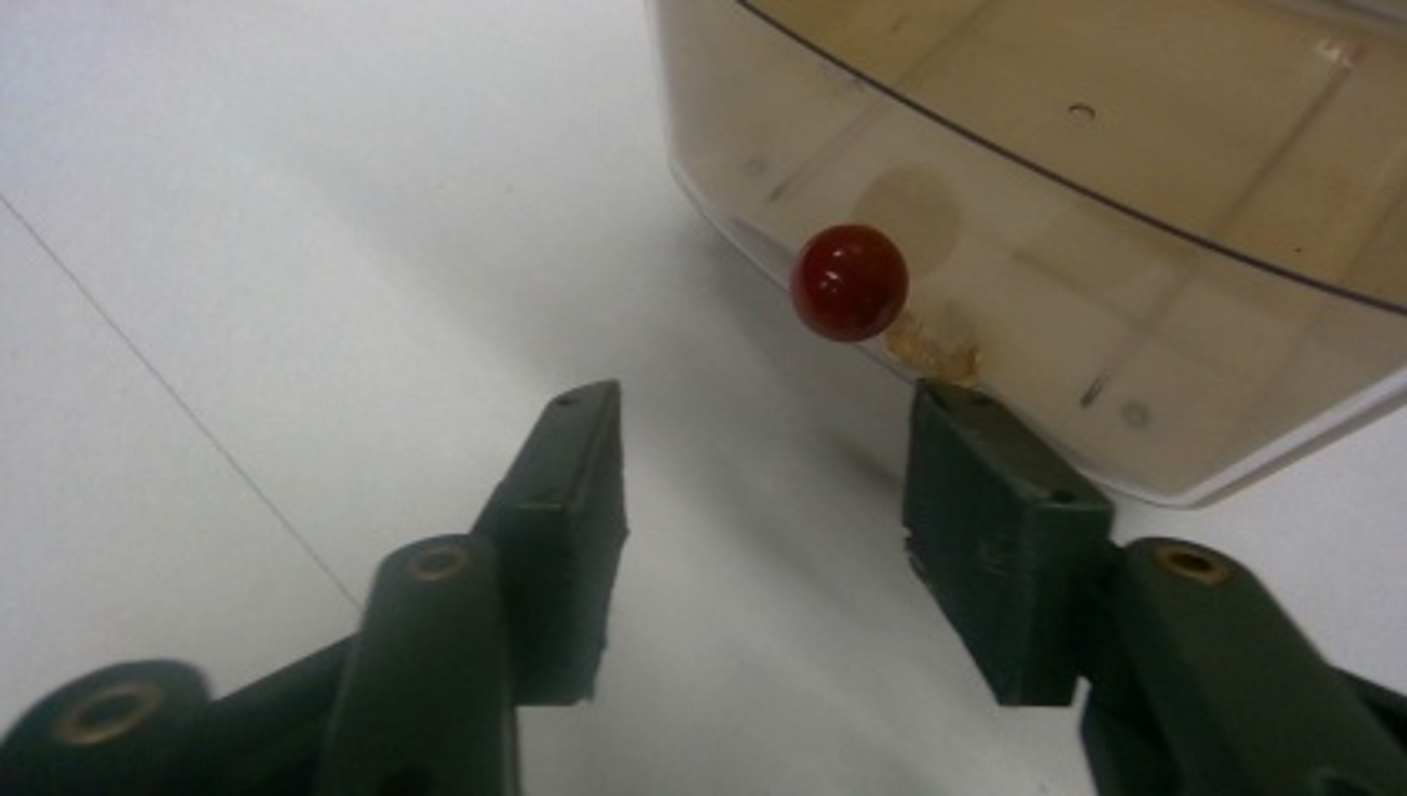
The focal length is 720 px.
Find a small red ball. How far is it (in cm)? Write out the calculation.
Position in the image: (847, 273)
Endpoints: (791, 283), (907, 283)
Span in pixels = 907 - 791 = 116 px
True span ≈ 1.7 cm
Distance = focal length * true span / span in pixels = 720 * 1.7 / 116 = 10.6 cm
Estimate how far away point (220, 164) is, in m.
0.204
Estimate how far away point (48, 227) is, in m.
0.197
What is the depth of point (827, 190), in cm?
15.8
